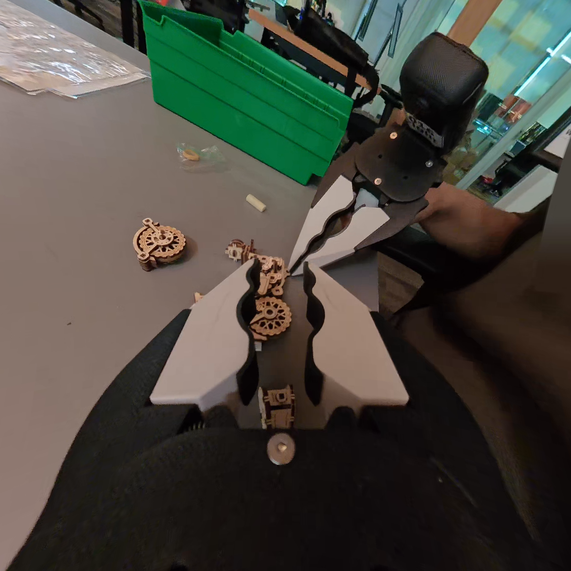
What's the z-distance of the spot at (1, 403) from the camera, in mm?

About 116 mm.

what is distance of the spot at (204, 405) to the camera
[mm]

About 63 mm.

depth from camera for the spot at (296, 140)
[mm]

About 340 mm.

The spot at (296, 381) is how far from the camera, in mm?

About 180 mm.

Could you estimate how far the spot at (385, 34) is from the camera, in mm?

About 4355 mm.

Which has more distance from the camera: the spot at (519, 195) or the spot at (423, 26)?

The spot at (423, 26).

